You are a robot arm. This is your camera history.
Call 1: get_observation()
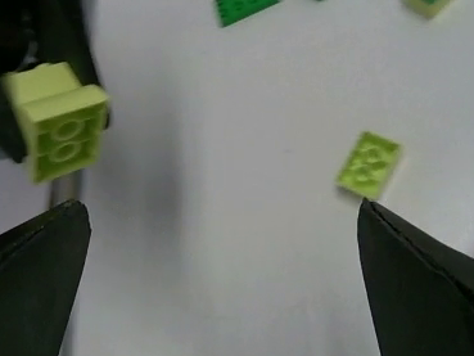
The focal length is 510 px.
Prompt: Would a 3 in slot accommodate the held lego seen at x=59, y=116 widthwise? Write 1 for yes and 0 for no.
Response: 1

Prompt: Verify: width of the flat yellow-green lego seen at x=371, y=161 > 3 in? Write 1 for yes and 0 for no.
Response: 0

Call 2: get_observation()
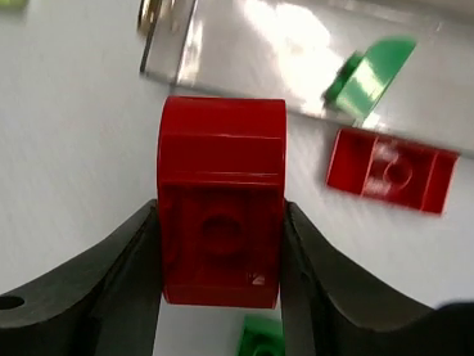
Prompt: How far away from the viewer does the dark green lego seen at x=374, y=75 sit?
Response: 10.0 in

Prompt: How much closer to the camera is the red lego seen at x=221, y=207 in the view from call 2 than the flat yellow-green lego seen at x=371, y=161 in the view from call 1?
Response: 9.8 in

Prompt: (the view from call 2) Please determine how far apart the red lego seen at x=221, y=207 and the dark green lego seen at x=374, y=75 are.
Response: 6.1 in

